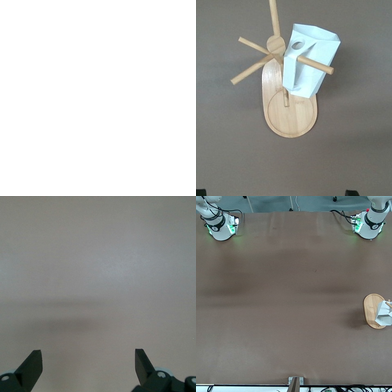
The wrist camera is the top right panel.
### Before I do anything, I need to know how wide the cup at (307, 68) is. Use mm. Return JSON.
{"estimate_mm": 74}

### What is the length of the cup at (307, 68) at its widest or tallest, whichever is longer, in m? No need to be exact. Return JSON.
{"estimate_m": 0.12}

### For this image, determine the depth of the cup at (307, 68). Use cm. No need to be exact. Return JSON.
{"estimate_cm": 37}

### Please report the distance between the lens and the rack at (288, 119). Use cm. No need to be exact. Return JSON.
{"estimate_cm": 61}

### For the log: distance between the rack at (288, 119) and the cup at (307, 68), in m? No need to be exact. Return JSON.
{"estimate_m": 0.26}

